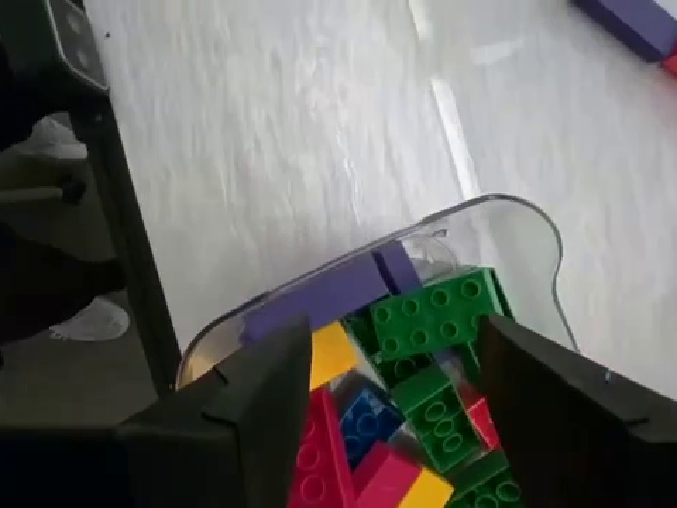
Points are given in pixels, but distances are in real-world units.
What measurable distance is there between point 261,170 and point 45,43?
12.3 cm

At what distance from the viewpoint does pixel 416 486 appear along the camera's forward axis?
26.4cm

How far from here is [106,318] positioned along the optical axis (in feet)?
3.006

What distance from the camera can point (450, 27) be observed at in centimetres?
29.3

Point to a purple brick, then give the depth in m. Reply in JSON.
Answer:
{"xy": [326, 292], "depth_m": 0.250}

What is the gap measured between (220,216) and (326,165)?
2.87 inches

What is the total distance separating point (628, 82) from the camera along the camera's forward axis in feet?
1.002

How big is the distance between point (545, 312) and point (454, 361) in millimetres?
83

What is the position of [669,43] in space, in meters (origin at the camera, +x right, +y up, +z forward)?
(0.219, 0.140, 0.292)

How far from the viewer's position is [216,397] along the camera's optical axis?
65 millimetres

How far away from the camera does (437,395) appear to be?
0.258 metres

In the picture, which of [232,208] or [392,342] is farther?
[232,208]

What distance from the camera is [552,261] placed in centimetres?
30.4

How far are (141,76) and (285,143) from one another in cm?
9.4

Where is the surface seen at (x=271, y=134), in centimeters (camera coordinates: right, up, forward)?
(-4.1, 7.4, 28.5)

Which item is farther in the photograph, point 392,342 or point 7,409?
point 7,409

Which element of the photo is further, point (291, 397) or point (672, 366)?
point (672, 366)

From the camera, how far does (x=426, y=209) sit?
0.295 meters
